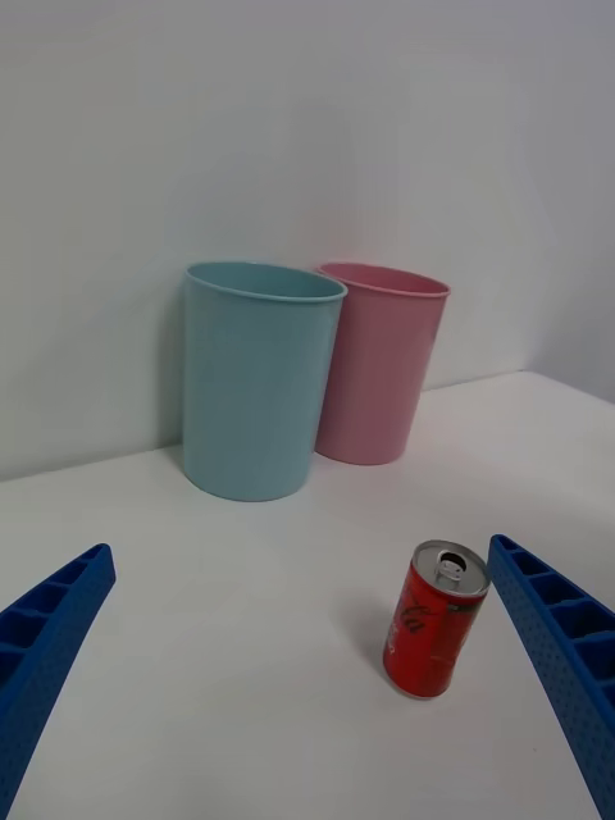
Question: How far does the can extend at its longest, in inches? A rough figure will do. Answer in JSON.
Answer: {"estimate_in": 4}

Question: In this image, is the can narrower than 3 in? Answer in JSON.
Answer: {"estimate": true}

